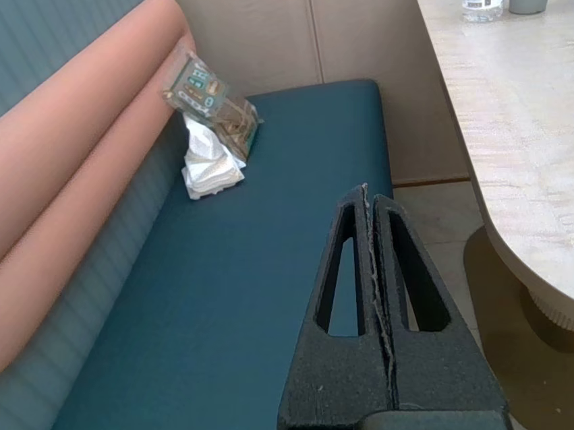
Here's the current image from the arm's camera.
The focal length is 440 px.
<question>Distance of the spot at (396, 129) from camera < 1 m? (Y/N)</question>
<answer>N</answer>
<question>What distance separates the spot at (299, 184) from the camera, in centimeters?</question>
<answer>98.0 cm</answer>
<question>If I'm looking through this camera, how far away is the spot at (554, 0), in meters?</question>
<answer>0.759 m</answer>
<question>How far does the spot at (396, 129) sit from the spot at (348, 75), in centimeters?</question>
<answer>25.8 cm</answer>
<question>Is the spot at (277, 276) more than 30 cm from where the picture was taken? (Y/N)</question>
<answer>Y</answer>
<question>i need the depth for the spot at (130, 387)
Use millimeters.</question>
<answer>669 mm</answer>
